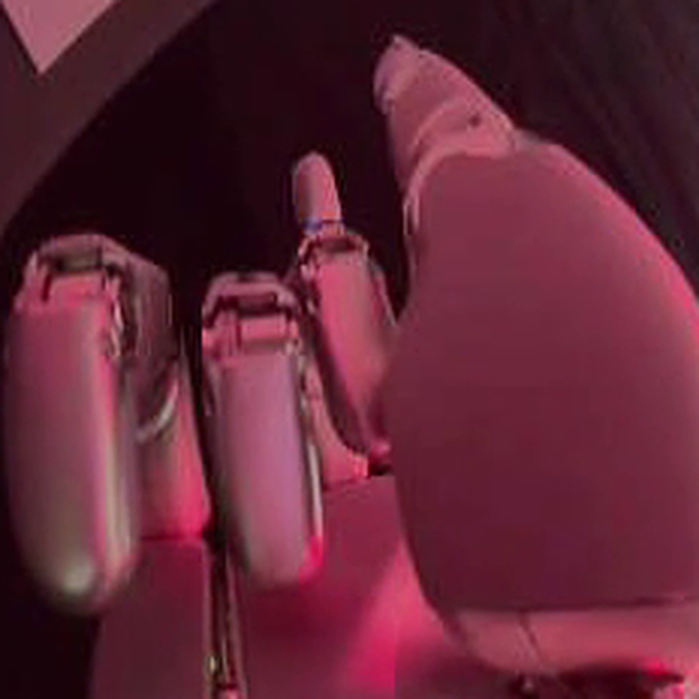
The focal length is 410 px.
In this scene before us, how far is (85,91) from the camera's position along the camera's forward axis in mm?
234

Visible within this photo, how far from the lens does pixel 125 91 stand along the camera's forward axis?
0.270 metres

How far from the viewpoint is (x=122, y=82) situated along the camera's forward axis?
264mm

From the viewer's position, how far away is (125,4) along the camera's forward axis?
0.681 ft

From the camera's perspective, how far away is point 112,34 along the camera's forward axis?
219 millimetres
